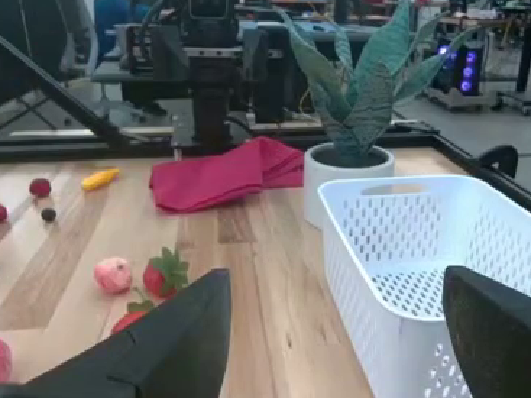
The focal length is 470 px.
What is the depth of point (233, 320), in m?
0.37
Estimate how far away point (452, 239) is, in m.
0.44
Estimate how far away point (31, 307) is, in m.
0.38
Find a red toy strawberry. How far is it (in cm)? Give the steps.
Pixel: (165, 278)
Edges: (147, 290), (181, 260)
Size in pixels = √((181 - 147)² + (290 - 260)²) = 45 px
Real size ≈ 3.6 cm
Distance = focal length · real size / size in pixels = 470 · 3.6 / 45 = 37.6 cm
